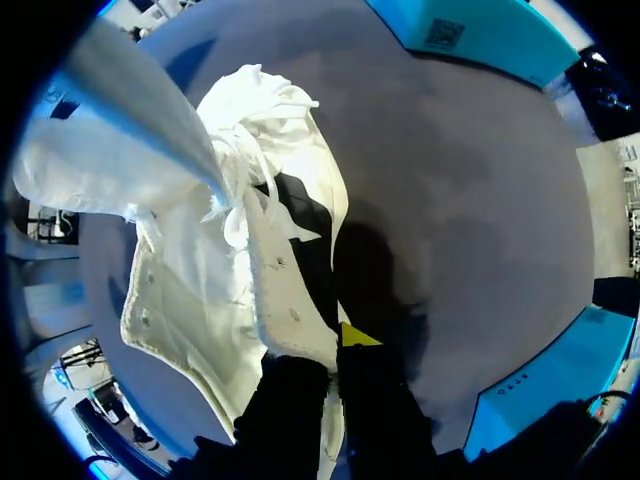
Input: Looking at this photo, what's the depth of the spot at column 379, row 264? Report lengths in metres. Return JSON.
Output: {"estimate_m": 0.160}
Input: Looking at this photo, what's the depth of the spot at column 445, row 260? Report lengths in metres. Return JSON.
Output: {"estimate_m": 0.158}
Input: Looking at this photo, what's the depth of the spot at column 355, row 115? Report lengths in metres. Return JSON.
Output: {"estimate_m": 0.158}
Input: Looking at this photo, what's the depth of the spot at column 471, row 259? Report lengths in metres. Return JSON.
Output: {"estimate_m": 0.157}
